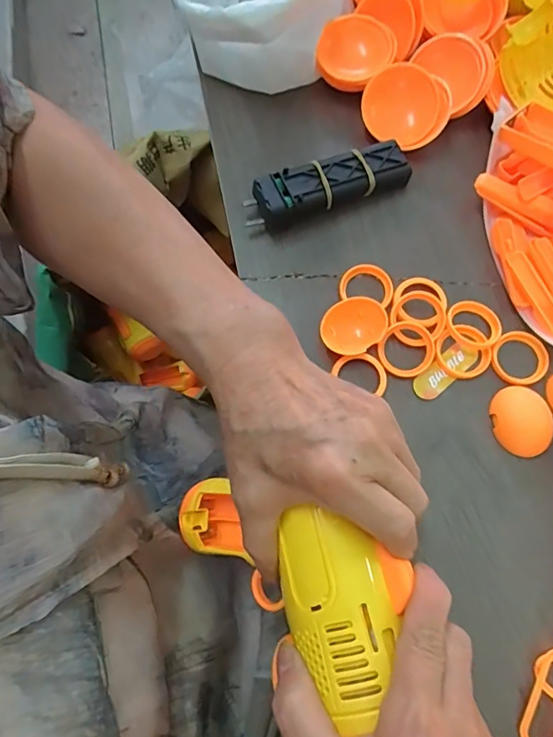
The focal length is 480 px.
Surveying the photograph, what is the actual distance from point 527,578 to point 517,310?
0.165m

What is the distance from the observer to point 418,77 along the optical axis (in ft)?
1.116

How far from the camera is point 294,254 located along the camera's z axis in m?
0.333

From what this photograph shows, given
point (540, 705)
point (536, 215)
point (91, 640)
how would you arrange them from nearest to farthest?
1. point (91, 640)
2. point (540, 705)
3. point (536, 215)

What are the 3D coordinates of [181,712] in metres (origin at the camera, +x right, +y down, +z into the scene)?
(-0.050, 0.182, 0.253)

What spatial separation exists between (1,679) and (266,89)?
1.297 ft

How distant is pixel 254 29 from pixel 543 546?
0.372m

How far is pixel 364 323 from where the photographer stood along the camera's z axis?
0.307 meters

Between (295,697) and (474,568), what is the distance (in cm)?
13.2

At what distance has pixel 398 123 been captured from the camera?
34.6 centimetres

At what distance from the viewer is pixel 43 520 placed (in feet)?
0.616

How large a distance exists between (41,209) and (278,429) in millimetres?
157

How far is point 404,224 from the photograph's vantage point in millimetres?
342

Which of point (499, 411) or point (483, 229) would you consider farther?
point (483, 229)

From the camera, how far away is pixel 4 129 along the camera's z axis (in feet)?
0.722

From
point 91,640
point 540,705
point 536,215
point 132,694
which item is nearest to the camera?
point 91,640

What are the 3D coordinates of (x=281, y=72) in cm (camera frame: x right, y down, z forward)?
(0.3, -22.0, 35.6)

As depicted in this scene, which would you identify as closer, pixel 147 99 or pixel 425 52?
pixel 425 52

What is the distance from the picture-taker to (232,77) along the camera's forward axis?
14.65 inches

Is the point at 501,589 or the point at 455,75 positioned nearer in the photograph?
the point at 501,589

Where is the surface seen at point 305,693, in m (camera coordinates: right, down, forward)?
(0.012, 0.135, 0.199)

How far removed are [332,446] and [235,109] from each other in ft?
0.953

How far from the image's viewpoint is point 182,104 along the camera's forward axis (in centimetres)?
89.3
